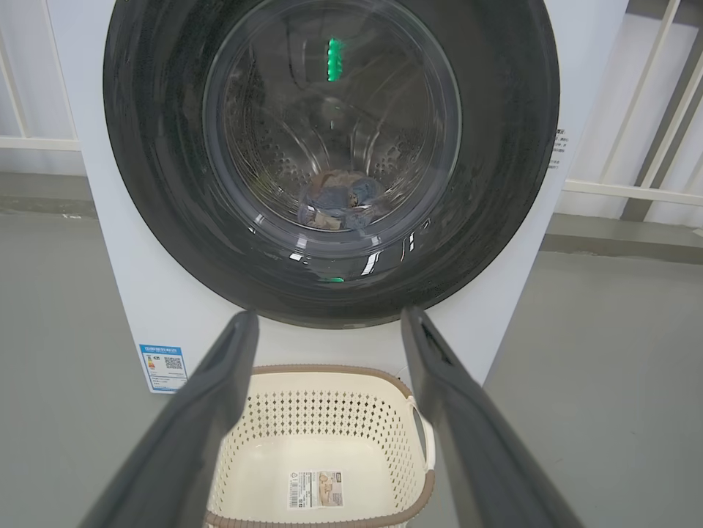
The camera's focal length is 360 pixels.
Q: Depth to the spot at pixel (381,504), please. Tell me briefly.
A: Maybe 0.488 meters.
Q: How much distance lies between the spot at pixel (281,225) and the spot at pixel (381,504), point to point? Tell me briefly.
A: They're about 0.399 meters apart.
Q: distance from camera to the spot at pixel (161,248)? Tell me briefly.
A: Estimated at 0.442 meters.
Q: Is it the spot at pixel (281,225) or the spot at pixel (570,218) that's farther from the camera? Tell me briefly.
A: That would be the spot at pixel (570,218).
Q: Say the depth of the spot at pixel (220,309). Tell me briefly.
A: Roughly 0.497 meters from the viewpoint.
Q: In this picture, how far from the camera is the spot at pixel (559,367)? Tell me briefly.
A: About 0.753 meters.
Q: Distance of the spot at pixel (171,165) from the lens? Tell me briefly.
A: I'd say 0.372 meters.
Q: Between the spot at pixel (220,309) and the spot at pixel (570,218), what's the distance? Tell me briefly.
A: Estimated: 1.304 meters.
